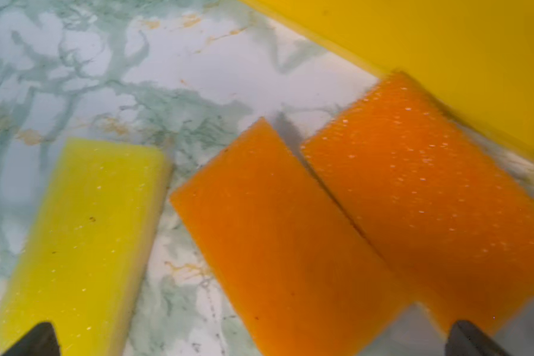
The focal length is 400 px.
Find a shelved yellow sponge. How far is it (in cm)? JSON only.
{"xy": [79, 272], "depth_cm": 21.8}
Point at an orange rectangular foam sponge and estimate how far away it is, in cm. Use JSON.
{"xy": [312, 289], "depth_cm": 18.7}
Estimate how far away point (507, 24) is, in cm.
23.0
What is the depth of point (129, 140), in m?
0.272
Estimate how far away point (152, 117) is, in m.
0.274
